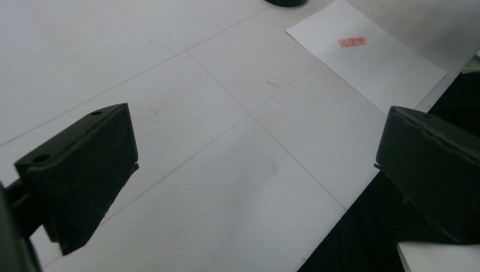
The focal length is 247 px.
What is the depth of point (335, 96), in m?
0.234
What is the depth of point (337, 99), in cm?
23.4
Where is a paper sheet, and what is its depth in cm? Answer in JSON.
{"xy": [375, 63], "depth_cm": 26.3}
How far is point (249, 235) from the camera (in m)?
0.168
